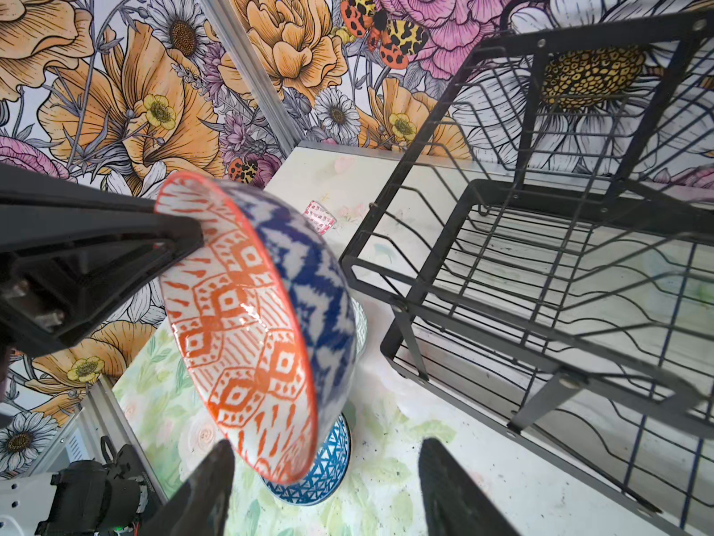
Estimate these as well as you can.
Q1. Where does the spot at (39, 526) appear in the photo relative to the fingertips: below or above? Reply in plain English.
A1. In the photo, the spot at (39, 526) is below the fingertips.

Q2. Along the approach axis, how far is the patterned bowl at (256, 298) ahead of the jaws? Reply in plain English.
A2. About 8.5 cm.

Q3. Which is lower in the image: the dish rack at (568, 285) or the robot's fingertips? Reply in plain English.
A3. In the image, the robot's fingertips appear lower than the dish rack at (568, 285).

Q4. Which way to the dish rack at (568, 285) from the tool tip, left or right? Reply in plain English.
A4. The answer is right.

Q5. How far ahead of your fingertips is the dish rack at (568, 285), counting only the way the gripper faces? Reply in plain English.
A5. 25.7 cm more.

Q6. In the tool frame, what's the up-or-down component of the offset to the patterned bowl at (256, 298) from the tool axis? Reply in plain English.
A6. Estimate: 0.6 cm up.

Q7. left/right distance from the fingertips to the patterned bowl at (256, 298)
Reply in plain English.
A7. Looks like 3.7 cm to the left.

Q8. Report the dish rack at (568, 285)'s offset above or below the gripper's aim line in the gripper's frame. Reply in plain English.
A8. It's 7.5 cm down in the gripper's frame.

